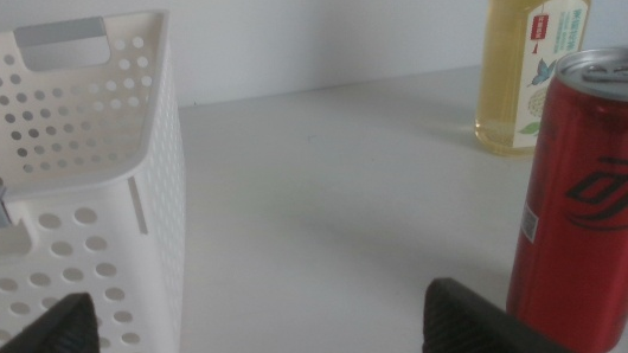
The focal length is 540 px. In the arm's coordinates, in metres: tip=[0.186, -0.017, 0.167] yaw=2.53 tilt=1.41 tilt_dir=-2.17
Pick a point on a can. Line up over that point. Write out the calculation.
Can: pixel (578, 199)
Where the gripper would land: below the picture
Error right in the picture ≈ 0.136 m
Error up in the picture ≈ 0.110 m
Picture right, in the arm's axes = (cos(yaw), sin(yaw)) = (cos(2.53), sin(2.53)) = (-0.819, 0.574)
Picture up, in the arm's axes = (-sin(yaw), cos(yaw)) = (-0.574, -0.819)
Move = error right × picture right + error up × picture up = 0.136 × (-0.819, 0.574) + 0.110 × (-0.574, -0.819) = (-0.175, -0.012) m
Goal = tip + move = (0.186, -0.017) + (-0.175, -0.012) = (0.011, -0.029) m
Distance to move = √((-0.175)² + (-0.012)²) = 0.175 m
Lined up before the move (within 0.02 m)? 0.175 ≥ 0.02, so no
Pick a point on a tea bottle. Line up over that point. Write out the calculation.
Tea bottle: pixel (531, 62)
Where the gripper would land: below the picture
Error right in the picture ≈ 0.209 m
Error up in the picture ≈ 0.314 m
Picture right, in the arm's axes = (cos(yaw), sin(yaw)) = (cos(2.53), sin(2.53)) = (-0.819, 0.574)
Picture up, in the arm's axes = (-sin(yaw), cos(yaw)) = (-0.574, -0.819)
Move = error right × picture right + error up × picture up = 0.209 × (-0.819, 0.574) + 0.314 × (-0.574, -0.819) = (-0.351, -0.137) m
Goal = tip + move = (0.186, -0.017) + (-0.351, -0.137) = (-0.165, -0.154) m
Distance to move = √((-0.351)² + (-0.137)²) = 0.377 m
Lined up before the move (within 0.02 m)? 0.377 ≥ 0.02, so no
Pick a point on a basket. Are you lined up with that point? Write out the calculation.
Basket: pixel (47, 211)
Where the gripper would land: below the picture
Error right in the picture ≈ -0.092 m
Error up in the picture ≈ 0.107 m
Picture right, in the arm's axes = (cos(yaw), sin(yaw)) = (cos(2.53), sin(2.53)) = (-0.819, 0.574)
Picture up, in the arm's axes = (-sin(yaw), cos(yaw)) = (-0.574, -0.819)
Move = error right × picture right + error up × picture up = -0.092 × (-0.819, 0.574) + 0.107 × (-0.574, -0.819) = (0.014, -0.140) m
Goal = tip + move = (0.186, -0.017) + (0.014, -0.140) = (0.200, -0.157) m
Distance to move = √(0.014² + (-0.140)²) = 0.141 m
Lined up (within 0.02 m)? 0.141 ≥ 0.02, so no
